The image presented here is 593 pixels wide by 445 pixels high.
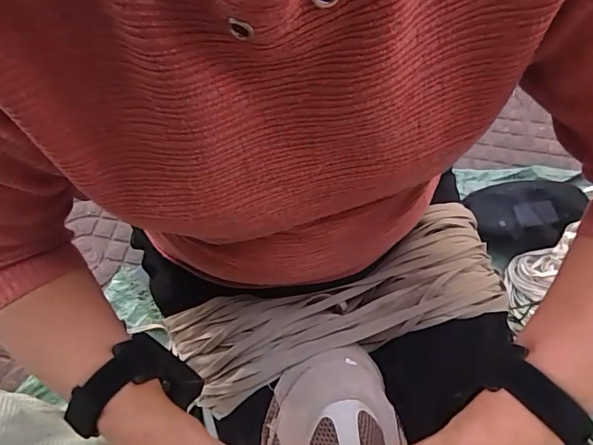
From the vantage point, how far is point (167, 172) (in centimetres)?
24.7

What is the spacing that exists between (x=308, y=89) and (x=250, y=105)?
3.2 centimetres

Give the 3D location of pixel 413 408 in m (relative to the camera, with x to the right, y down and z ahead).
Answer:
(0.101, 0.160, 0.389)

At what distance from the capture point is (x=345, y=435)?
342 millimetres

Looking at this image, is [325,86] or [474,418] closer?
[325,86]

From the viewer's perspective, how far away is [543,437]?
25.8 cm

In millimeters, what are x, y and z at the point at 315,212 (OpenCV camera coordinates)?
(13, -8, 303)

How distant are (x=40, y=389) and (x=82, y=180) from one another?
643 mm

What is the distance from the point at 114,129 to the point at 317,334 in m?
0.259

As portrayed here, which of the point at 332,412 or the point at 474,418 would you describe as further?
the point at 332,412

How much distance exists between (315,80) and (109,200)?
0.475 ft

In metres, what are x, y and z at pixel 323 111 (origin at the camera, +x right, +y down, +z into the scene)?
(0.014, -0.060, 0.234)

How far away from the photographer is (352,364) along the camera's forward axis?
1.235 feet

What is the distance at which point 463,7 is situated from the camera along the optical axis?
0.204 metres

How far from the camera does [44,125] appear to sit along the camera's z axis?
21.4cm

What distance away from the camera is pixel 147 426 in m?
0.278

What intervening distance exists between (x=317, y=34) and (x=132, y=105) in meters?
0.099

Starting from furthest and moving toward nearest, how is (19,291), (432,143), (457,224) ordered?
(457,224)
(19,291)
(432,143)

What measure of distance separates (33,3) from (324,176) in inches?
6.78

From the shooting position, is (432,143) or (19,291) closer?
(432,143)

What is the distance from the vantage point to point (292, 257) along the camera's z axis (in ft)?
1.134

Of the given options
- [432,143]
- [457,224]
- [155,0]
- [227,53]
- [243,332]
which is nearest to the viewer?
[155,0]

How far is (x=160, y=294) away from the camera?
0.460 m
